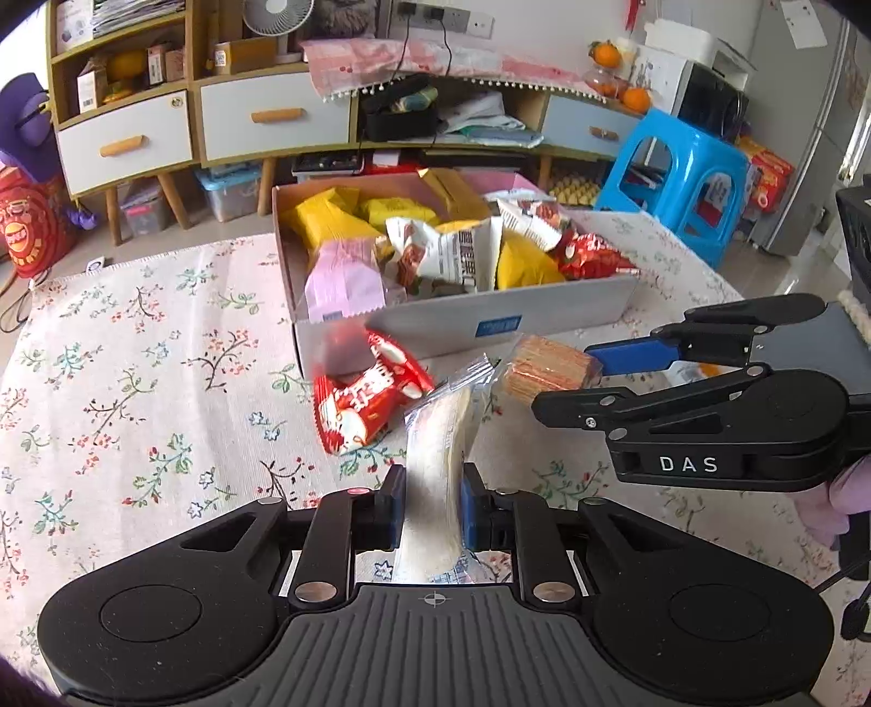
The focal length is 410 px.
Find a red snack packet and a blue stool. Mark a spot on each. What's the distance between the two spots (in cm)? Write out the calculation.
Red snack packet: at (352, 413), depth ≈ 20.4 cm
Blue stool: at (700, 155), depth ≈ 77.8 cm
Gap in the image plane ≈ 93.8 cm
Depth gap = 77.8 − 20.4 = 57.4 cm
Total distance = √(gap in the image plane² + depth gap²) = √(93.8² + 57.4²) = 110.0 cm
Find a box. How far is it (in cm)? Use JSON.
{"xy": [243, 55], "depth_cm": 61.6}
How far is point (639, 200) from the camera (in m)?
1.257
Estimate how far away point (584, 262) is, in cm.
27.5
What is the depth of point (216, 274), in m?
0.289
